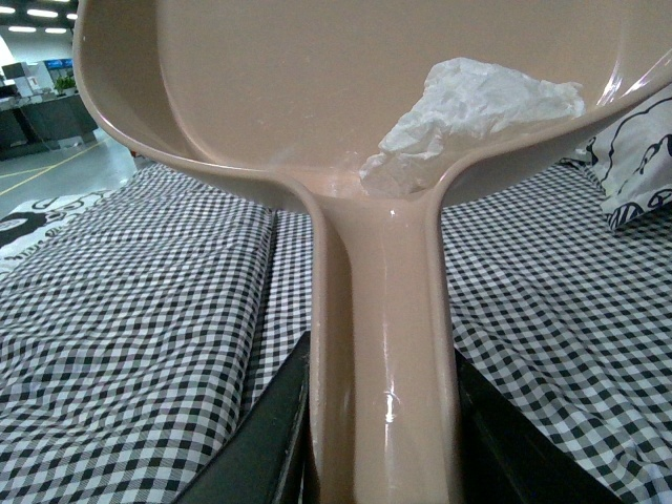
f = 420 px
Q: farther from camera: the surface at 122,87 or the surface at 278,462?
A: surface at 122,87
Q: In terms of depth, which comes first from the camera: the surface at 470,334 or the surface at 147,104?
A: surface at 147,104
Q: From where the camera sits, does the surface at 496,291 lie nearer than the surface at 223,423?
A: no
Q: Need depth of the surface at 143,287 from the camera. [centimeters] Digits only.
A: 69
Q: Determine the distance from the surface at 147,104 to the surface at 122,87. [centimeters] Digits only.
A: 1
